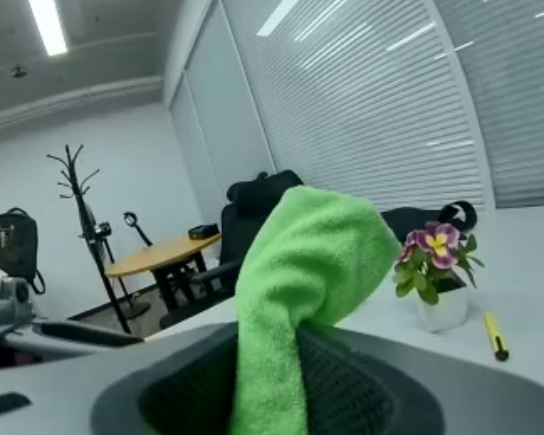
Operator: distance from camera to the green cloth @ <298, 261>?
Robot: 0.4 feet
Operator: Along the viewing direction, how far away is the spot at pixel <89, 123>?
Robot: 9.1 feet
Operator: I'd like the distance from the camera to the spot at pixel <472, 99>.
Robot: 1.8 feet
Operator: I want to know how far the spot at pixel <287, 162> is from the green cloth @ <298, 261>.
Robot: 4.4 feet
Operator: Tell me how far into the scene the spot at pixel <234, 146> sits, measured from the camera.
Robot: 6.2 feet
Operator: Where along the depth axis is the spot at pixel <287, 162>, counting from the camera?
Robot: 4.6 feet
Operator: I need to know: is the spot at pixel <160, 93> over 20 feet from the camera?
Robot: No
